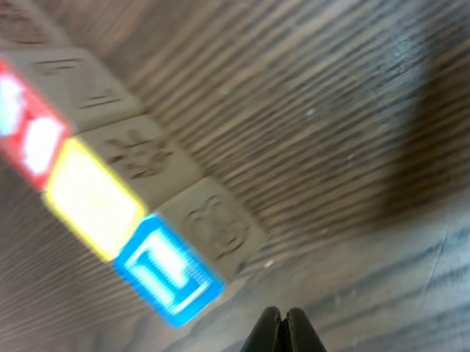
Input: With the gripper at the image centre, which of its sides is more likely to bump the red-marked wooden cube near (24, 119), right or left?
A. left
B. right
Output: A
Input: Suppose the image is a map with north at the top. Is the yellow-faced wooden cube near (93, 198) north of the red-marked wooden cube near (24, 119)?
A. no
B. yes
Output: A
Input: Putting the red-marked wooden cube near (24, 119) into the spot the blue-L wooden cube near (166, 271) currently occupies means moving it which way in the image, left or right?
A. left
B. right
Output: B
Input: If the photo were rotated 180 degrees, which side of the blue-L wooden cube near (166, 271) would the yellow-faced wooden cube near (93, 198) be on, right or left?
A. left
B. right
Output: B
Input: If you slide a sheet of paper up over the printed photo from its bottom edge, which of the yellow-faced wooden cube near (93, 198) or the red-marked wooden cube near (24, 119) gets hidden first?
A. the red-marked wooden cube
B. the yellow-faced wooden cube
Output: B
